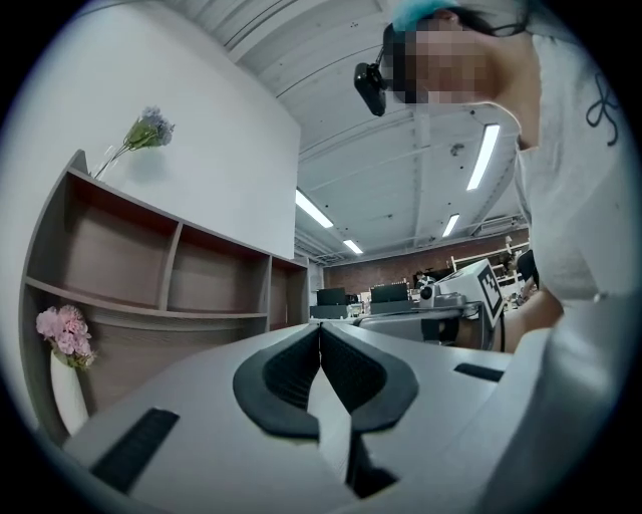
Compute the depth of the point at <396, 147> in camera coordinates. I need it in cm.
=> 166.3cm
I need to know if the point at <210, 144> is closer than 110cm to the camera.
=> Yes
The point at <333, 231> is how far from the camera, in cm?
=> 381.8cm
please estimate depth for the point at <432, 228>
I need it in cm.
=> 378.4cm
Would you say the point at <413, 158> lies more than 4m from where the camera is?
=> No
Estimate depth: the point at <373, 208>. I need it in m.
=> 3.033m
